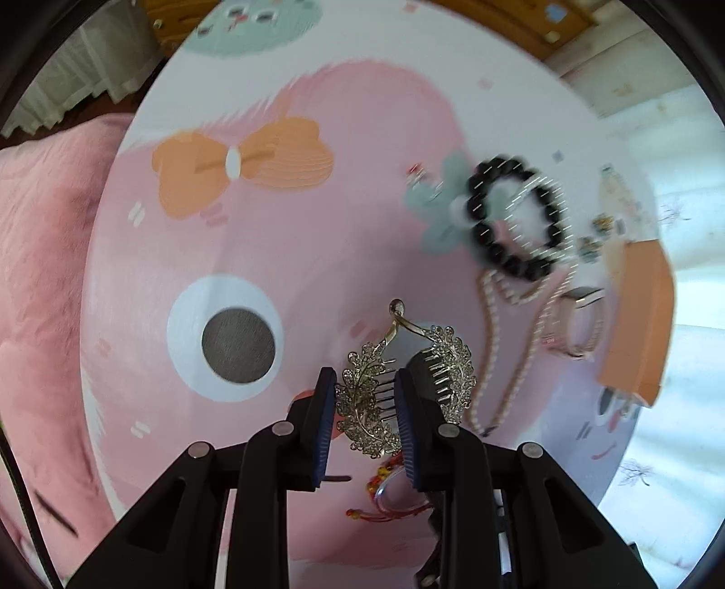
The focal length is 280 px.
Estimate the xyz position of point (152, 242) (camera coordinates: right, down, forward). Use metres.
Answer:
(-0.117, -0.037, 0.121)

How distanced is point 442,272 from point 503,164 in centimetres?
8.8

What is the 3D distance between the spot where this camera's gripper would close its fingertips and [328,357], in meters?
0.02

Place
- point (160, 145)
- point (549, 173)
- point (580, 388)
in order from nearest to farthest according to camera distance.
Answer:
point (160, 145)
point (549, 173)
point (580, 388)

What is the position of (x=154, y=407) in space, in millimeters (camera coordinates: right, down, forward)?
(-126, 61, 127)

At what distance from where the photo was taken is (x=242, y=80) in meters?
0.12

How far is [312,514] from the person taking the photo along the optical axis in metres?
0.15

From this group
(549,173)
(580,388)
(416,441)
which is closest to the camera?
(416,441)

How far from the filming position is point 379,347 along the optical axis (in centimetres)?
12.9

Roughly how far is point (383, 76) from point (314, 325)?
0.17 metres

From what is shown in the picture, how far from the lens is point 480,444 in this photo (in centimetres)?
6.7

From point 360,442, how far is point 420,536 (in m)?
0.15

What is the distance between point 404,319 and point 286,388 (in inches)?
2.86

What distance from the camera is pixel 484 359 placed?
0.17m

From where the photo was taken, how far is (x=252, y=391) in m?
0.14

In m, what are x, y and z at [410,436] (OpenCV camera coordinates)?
(0.015, 0.040, 0.079)

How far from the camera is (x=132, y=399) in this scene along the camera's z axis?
0.12 m

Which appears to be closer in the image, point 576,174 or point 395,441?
point 395,441

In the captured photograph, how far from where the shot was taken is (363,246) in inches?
5.69

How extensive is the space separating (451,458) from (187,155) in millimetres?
187

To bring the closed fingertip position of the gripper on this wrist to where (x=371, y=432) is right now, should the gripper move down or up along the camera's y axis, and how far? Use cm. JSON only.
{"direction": "down", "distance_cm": 2.4}

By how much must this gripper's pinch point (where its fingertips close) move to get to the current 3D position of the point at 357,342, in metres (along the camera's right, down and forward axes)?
(-0.002, -0.016, 0.018)

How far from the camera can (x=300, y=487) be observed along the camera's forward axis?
0.217 feet

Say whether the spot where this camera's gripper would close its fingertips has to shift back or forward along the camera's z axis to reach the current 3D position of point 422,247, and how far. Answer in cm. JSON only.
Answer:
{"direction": "forward", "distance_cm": 2.1}

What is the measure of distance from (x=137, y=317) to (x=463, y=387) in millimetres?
186

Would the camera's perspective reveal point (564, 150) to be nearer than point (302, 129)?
No

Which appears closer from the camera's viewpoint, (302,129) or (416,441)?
(416,441)
